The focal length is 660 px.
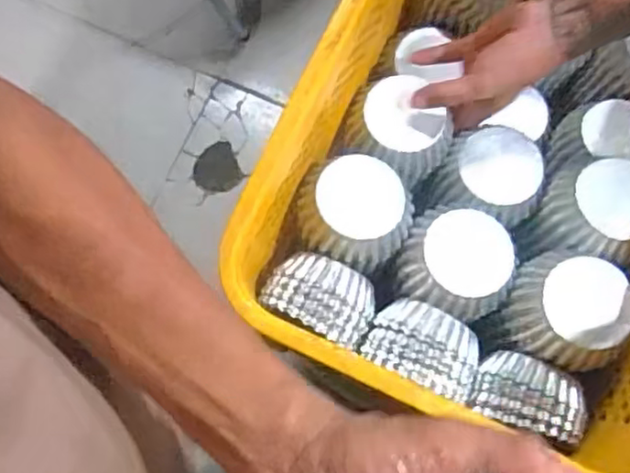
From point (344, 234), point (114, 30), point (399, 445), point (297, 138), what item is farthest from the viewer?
point (114, 30)

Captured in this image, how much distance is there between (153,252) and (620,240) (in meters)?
0.442

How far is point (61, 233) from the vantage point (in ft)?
0.986

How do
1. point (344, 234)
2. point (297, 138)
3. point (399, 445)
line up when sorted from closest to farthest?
point (399, 445) < point (297, 138) < point (344, 234)

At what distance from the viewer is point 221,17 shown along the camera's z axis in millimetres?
1395

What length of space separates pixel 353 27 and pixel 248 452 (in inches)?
13.98

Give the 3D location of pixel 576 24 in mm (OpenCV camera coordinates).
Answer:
(216, -175, 559)

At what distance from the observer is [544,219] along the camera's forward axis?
0.629 meters

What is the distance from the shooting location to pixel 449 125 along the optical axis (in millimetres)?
653

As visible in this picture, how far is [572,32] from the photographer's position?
0.562m

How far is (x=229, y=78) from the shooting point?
4.736 feet

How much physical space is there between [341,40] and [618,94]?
37.2 centimetres

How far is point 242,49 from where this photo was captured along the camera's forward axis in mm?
1434

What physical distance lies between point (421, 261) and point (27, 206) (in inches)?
14.31

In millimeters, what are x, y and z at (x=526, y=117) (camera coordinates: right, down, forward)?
(229, -129, 733)

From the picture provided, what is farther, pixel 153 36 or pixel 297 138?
pixel 153 36

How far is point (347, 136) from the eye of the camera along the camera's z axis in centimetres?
64.7

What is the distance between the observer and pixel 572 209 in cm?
60.5

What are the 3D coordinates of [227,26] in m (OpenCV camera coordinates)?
(-0.186, -0.447, 1.408)

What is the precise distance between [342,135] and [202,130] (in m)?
0.785

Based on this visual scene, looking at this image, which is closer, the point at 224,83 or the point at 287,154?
the point at 287,154

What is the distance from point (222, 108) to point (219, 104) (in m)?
0.012

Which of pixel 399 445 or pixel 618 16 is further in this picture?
pixel 618 16
